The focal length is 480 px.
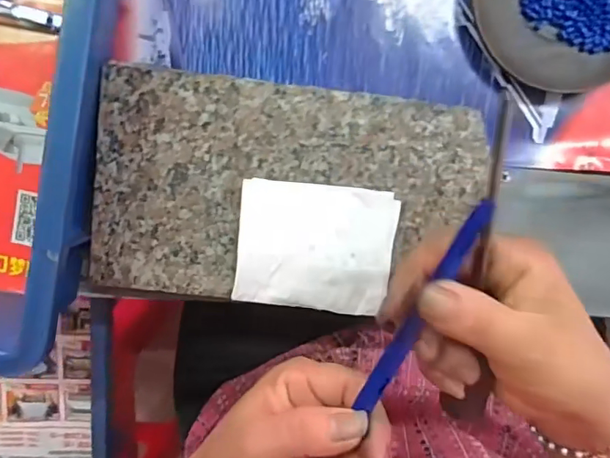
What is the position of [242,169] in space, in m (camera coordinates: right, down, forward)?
(-0.038, -0.036, 0.291)

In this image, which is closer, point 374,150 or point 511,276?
point 511,276

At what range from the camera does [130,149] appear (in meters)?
0.29

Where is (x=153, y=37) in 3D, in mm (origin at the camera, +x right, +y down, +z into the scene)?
(-95, -120, 302)

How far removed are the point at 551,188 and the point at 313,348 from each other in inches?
9.17

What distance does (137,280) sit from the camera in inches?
11.78

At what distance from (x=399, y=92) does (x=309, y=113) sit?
2.57 inches

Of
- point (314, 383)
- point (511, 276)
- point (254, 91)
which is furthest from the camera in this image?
point (254, 91)

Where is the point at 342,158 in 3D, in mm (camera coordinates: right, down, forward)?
(23, -42, 290)

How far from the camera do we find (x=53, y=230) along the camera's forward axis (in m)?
0.24

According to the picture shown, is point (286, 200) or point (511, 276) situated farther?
point (286, 200)

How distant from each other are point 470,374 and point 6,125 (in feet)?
1.01

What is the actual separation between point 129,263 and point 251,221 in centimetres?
8.2

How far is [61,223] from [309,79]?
169mm

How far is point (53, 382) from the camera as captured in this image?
0.51m

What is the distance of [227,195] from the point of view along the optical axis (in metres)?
0.29

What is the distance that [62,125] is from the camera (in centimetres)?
23.5

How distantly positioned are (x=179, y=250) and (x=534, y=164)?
0.23m

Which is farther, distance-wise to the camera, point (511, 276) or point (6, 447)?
point (6, 447)

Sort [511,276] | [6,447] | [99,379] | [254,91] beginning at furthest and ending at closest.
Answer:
[6,447]
[99,379]
[254,91]
[511,276]

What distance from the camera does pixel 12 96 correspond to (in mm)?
302

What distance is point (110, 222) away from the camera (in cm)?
29.4

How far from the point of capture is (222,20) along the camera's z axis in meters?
0.30
